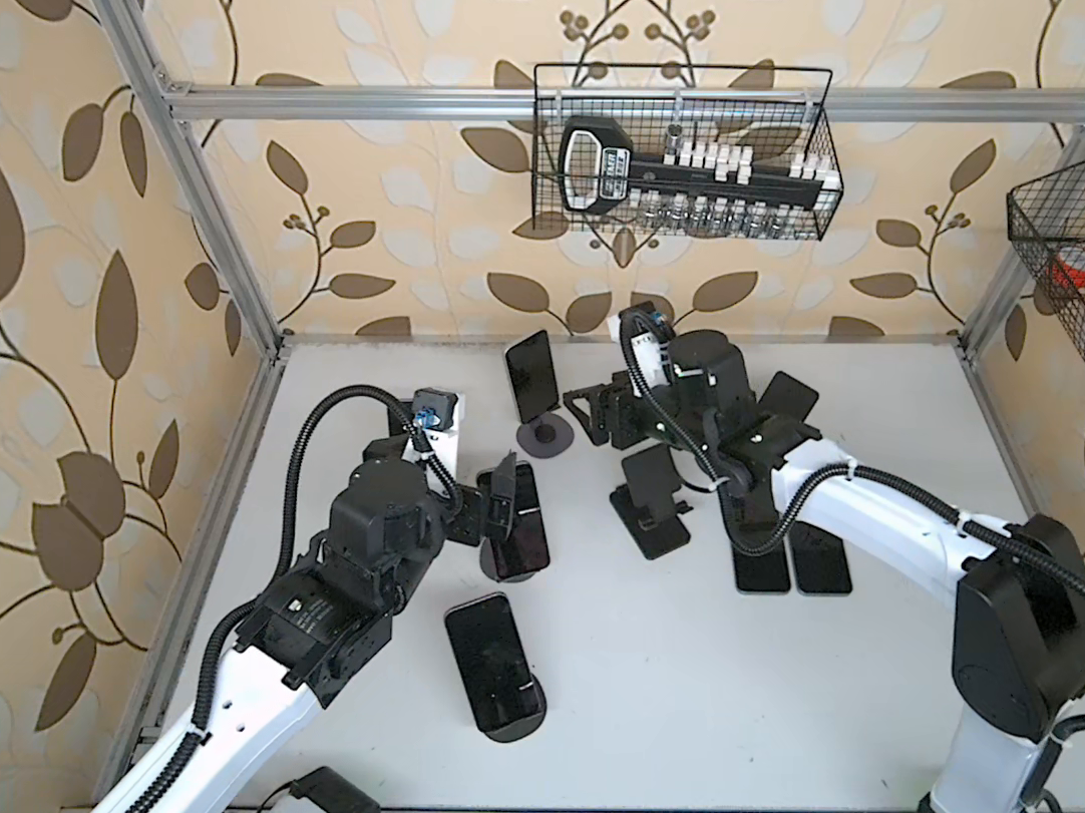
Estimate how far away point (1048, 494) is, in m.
1.09
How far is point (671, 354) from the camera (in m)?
0.68
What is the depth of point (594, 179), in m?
0.88
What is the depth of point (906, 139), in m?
0.99
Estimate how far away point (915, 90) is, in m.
0.93
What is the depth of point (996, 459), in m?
1.08
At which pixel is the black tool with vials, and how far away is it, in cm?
(698, 183), 85.6 cm
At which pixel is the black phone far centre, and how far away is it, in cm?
(529, 349), 97.6 cm
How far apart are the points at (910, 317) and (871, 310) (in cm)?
7.0
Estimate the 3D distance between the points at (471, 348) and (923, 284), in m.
0.73
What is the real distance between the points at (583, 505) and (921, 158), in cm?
66.3
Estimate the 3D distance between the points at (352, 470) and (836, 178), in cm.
63.4
